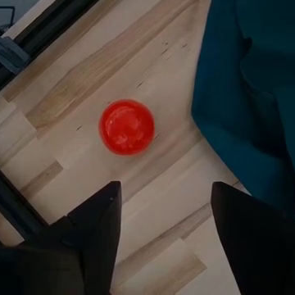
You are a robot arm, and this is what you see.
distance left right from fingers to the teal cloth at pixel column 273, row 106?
0.115 m to the right.
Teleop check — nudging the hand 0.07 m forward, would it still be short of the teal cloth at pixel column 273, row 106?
Yes.
